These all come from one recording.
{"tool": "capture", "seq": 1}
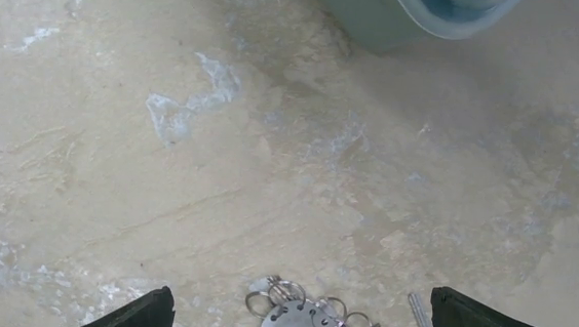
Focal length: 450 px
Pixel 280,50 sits 0.27 m from the camera.
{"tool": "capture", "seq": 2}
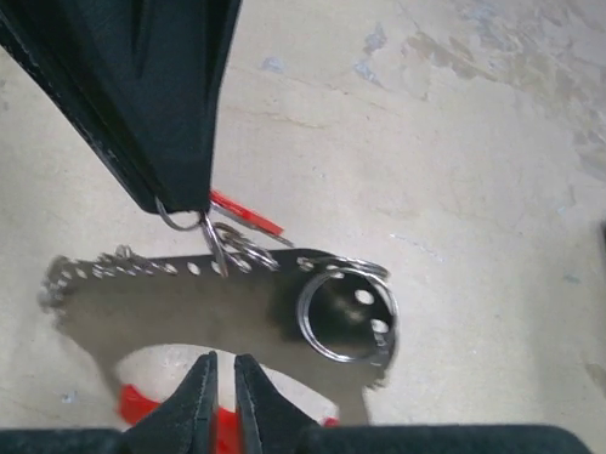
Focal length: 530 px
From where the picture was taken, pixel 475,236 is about 0.33 m away.
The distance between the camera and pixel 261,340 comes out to 0.26 m.
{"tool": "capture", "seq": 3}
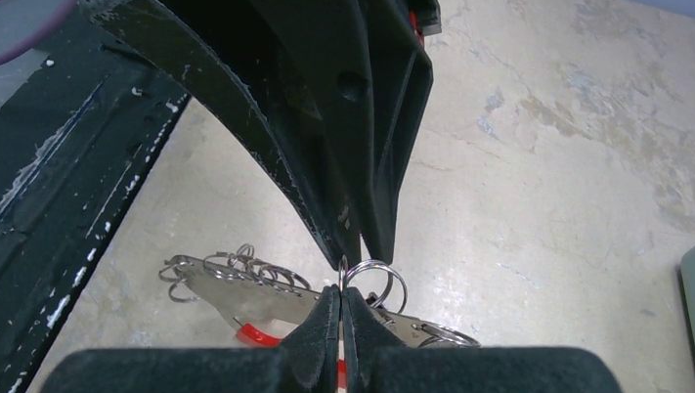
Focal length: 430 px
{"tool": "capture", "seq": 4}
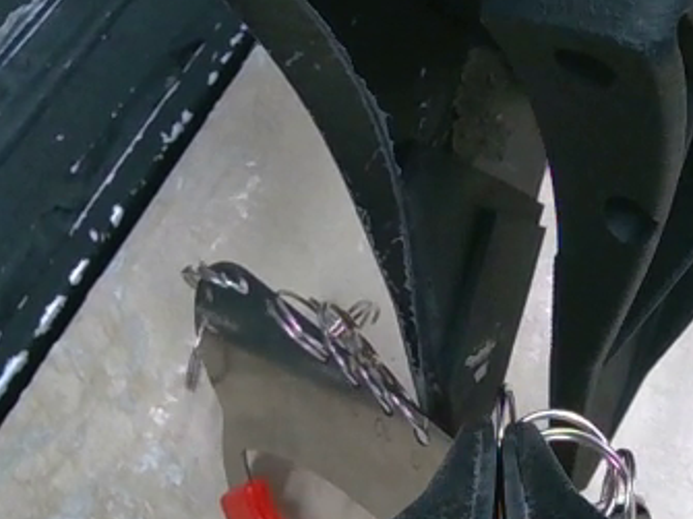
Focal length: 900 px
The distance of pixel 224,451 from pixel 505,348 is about 0.09 m.
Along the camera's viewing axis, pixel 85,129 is 0.30 m out.
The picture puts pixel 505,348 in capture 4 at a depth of 0.19 m.
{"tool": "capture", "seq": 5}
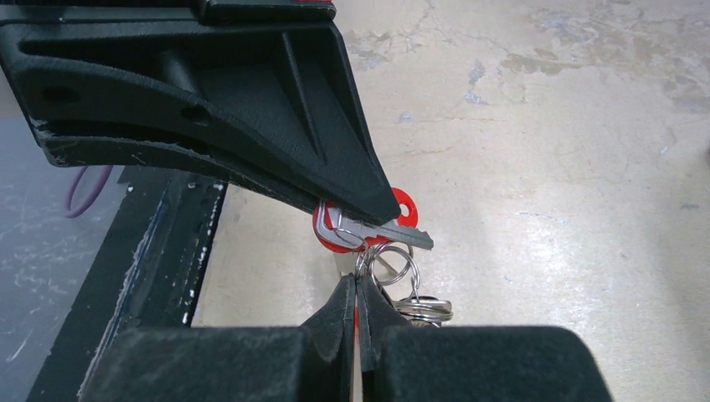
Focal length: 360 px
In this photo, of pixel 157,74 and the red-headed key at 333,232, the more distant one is the red-headed key at 333,232.
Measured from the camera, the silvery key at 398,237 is 0.14 m away.
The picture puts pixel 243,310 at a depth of 0.28 m.
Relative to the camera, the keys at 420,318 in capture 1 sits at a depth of 0.29 m.
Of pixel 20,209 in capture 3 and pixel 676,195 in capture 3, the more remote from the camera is pixel 676,195 in capture 3.
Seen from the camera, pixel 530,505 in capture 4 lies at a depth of 0.10 m.
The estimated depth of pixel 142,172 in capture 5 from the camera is 0.39 m.
